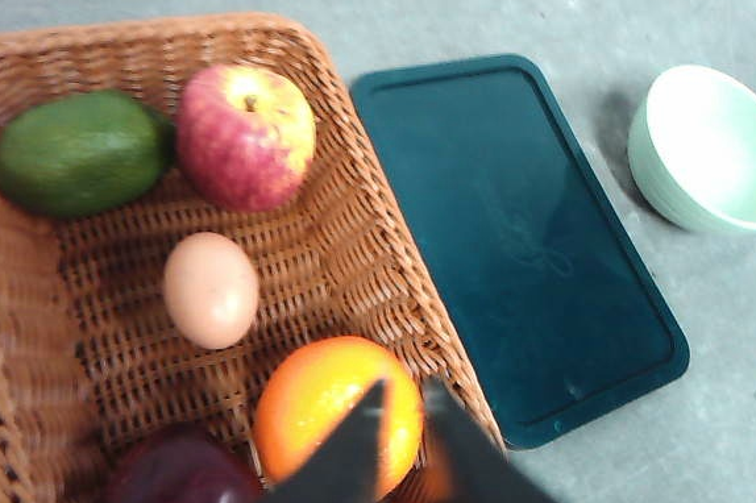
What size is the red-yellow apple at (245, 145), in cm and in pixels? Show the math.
Actual span ≈ 7.4 cm
Edge pixels: (242, 209), (249, 67)
Apparent span = √((249 - 242)² + (209 - 67)²) = 142 px
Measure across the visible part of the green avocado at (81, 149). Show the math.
Actual span ≈ 5.4 cm
Edge pixels: (66, 98), (100, 211)
Apparent span = √((100 - 66)² + (211 - 98)²) = 118 px
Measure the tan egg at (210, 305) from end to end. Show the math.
Actual span ≈ 5.7 cm
Edge pixels: (210, 233), (210, 348)
Apparent span = 348 - 233 = 115 px
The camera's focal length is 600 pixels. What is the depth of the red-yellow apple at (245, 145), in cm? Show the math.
Distance = focal length · actual span / apparent span = 600 · 7.4 / 142 = 31.3 cm
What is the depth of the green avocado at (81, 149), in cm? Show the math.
Distance = focal length · actual span / apparent span = 600 · 5.4 / 118 = 27.5 cm
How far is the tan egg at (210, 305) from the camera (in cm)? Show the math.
Distance = focal length · actual span / apparent span = 600 · 5.7 / 115 = 29.7 cm
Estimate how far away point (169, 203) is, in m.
0.335
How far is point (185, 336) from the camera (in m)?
0.309
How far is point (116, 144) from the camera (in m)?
0.288
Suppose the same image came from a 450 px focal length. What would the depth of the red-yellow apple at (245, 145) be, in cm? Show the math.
Distance = focal length · actual span / apparent span = 450 · 7.4 / 142 = 23.5 cm
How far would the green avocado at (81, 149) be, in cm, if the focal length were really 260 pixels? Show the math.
Distance = focal length · actual span / apparent span = 260 · 5.4 / 118 = 11.9 cm
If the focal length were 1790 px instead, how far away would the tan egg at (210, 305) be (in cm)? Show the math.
Distance = focal length · actual span / apparent span = 1790 · 5.7 / 115 = 88.7 cm
